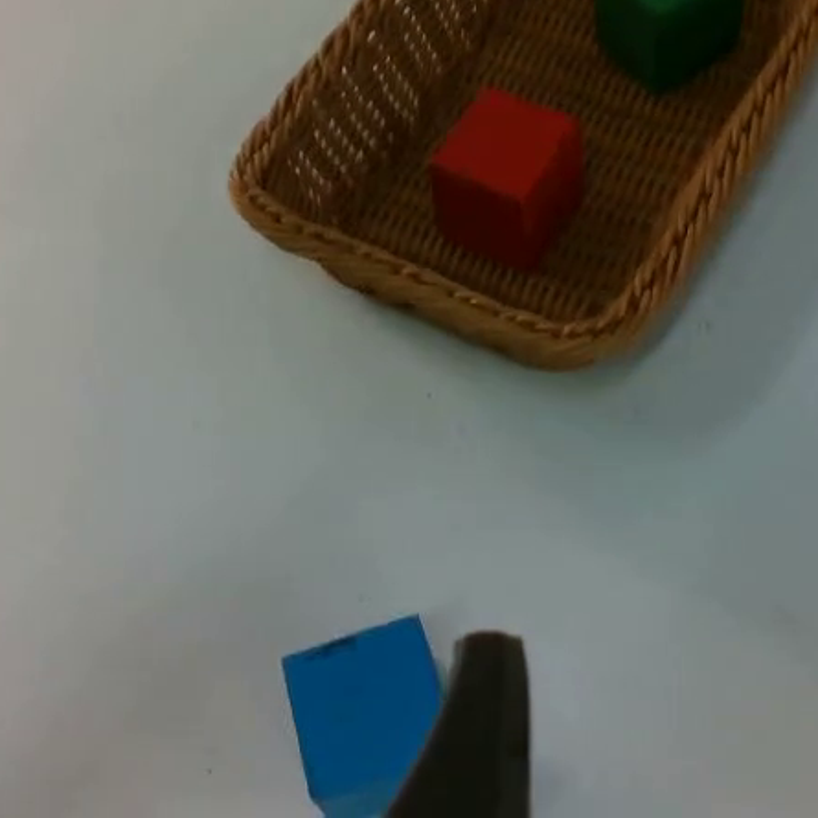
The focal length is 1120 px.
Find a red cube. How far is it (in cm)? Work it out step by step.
Pixel: (502, 177)
Endpoints: (469, 252), (543, 104)
Apparent size = √((543 - 469)² + (252 - 104)²) = 165 px
Physical size ≈ 7.2 cm
Distance from the camera = focal length × physical size / apparent size = 1120 × 7.2 / 165 = 48.9 cm
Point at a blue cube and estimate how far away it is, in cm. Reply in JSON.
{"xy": [359, 697], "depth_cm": 37.7}
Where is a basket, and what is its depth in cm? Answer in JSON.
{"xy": [631, 175], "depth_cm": 52.4}
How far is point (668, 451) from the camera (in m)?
0.464
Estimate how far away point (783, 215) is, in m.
0.516
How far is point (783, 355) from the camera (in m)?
0.480
